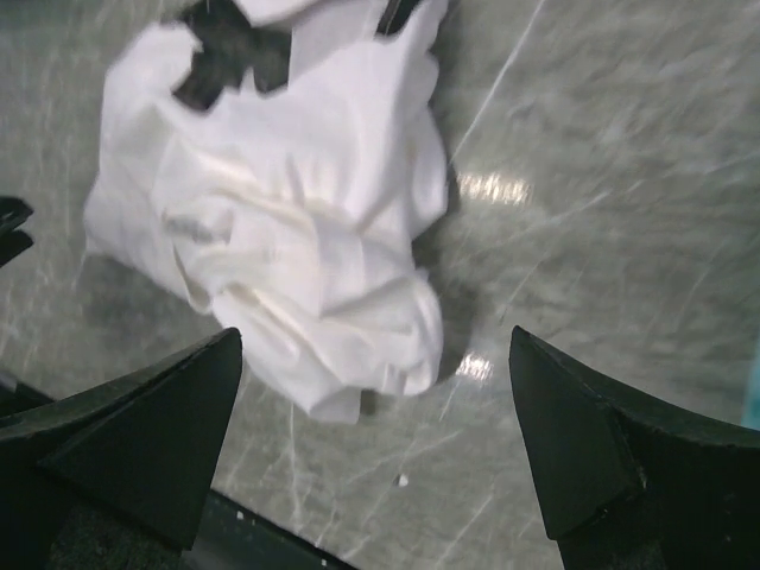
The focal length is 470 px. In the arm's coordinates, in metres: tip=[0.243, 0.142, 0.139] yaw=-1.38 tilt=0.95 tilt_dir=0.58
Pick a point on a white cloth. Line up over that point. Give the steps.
White cloth: pixel (276, 208)
Spot straight below the gripper: (491, 309)
Error right in the image ≈ -0.107 m
Error up in the image ≈ 0.057 m
Image right, in the arm's axes = (cos(yaw), sin(yaw)) = (cos(-1.38), sin(-1.38)) = (0.190, -0.982)
Image up, in the arm's axes = (-sin(yaw), cos(yaw)) = (0.982, 0.190)
Move = error right * image right + error up * image up = -0.107 * (0.190, -0.982) + 0.057 * (0.982, 0.190) = (0.036, 0.116) m
Target = tip + move = (0.243, 0.142) + (0.036, 0.116) = (0.279, 0.258) m
Distance to move = sqrt(0.036^2 + 0.116^2) = 0.121 m
Lined up before the move (within 0.02 m)? 0.121 >= 0.02, so no
